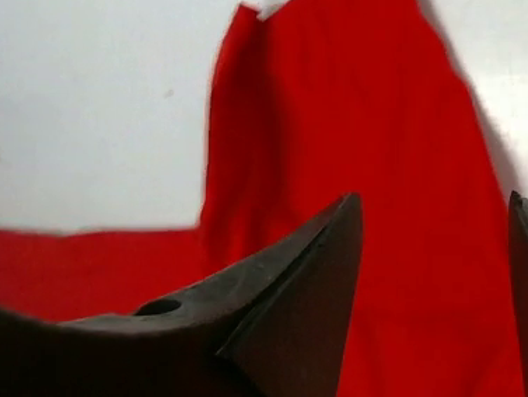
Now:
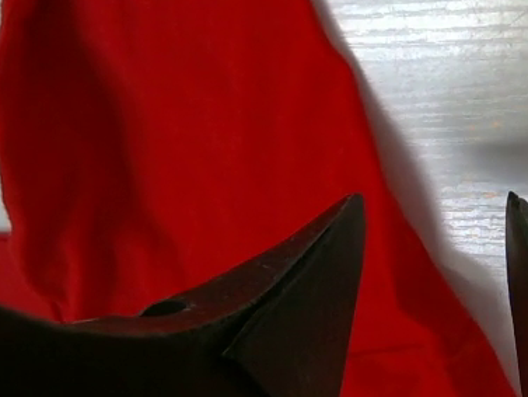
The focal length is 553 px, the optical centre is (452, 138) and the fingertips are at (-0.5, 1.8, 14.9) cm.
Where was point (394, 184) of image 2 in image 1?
[497, 178]
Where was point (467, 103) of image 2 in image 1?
out of view
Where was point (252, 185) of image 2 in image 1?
[385, 179]
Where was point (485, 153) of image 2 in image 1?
out of view
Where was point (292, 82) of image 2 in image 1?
[424, 99]
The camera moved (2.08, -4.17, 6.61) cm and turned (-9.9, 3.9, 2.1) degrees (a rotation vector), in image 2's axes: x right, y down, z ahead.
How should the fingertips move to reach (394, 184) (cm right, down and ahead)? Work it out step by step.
In image 1: (497, 178)
Lens distortion: small
Without the rotation = (497, 178) rotated by (9.9, -3.9, -2.1) degrees = (459, 81)
Disparity in y = 81 - 184 = -103 px
Pixels from centre = 81 - 138 = -57 px
Depth = (focal length * move down - pixels from centre * move ahead) / disparity = (553 * (-4.17) - (-57) * 6.61) / (-103) = (-2306.01 - (-376.77)) / (-103) = -1929.24 / (-103) = 18.7 cm
Right of the camera = (x - centre x) * depth / focal length = (394 - 452) * 18.7 / 553 = -2.0 cm
Down from the camera = (y - centre y) * depth / focal length = (184 - 138) * 18.7 / 553 = 1.6 cm
Offset = (right, down, depth) - fingertips = (-2.0, 1.6, 18.7) - (-0.5, 1.8, 14.9) = (-1.5, -0.2, 3.8) cm
Would closing now pinch that exact spot? no
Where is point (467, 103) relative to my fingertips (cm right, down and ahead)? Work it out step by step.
In image 1: out of view, so can't triangulate
Depth ≈ 16.5 cm
Right of the camera = (x - centre x) * depth / focal length = (467 - 452) * 16.5 / 553 = 0.4 cm
Down from the camera = (y - centre y) * depth / focal length = (103 - 138) * 16.5 / 553 = -1.0 cm
Offset = (right, down, depth) - fingertips = (0.4, -1.0, 16.5) - (-0.5, 1.8, 14.9) = (0.9, -2.8, 1.6) cm
Would closing now pinch that exact spot? no
